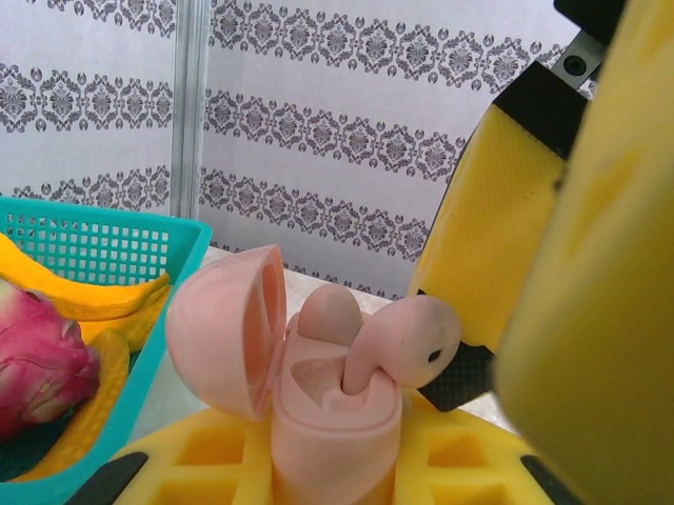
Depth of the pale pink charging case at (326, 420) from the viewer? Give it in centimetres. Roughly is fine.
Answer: 6 centimetres
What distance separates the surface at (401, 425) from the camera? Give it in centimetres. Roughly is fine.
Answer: 7 centimetres
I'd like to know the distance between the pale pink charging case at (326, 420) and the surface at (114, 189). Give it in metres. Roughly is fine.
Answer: 0.66 metres
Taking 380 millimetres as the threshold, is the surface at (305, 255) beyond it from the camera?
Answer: yes
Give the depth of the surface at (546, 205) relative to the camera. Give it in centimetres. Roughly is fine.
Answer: 8 centimetres
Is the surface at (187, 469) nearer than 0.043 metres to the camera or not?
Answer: no
